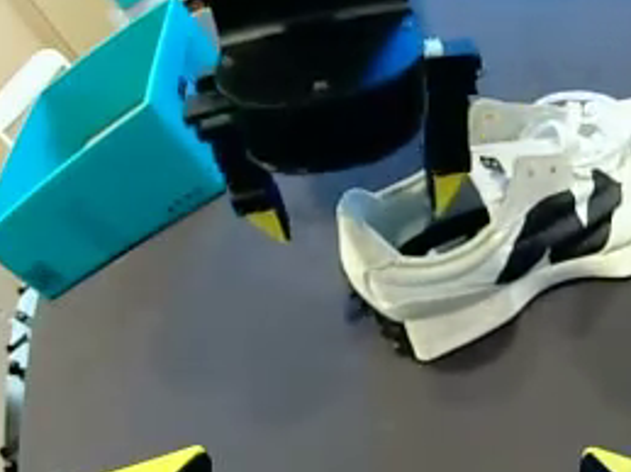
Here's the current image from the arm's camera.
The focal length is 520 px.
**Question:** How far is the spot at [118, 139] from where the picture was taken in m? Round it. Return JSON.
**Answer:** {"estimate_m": 0.49}

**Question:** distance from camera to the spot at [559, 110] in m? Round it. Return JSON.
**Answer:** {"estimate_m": 0.29}

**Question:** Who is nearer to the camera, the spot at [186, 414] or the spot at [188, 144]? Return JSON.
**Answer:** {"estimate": "spot at [186, 414]"}

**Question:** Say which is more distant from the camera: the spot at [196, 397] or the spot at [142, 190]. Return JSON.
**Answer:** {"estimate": "spot at [142, 190]"}

